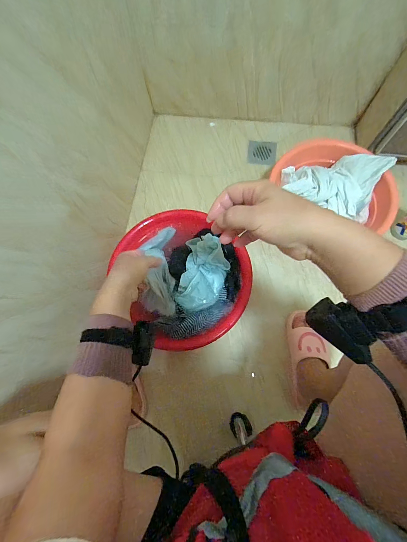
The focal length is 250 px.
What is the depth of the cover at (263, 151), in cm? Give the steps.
Edge pixels: (247, 153), (276, 153)
True span ~ 10.3 cm
Span in pixels = 276 - 247 = 29 px
Depth = focal length * true span / span in pixels = 250 * 10.3 / 29 = 88.8 cm
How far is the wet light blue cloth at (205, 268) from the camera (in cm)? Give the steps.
Edge pixels: (209, 233), (192, 312)
True span ~ 21.0 cm
Span in pixels = sqrt((209 - 192)**2 + (312 - 233)**2) = 81 px
Depth = focal length * true span / span in pixels = 250 * 21.0 / 81 = 64.8 cm
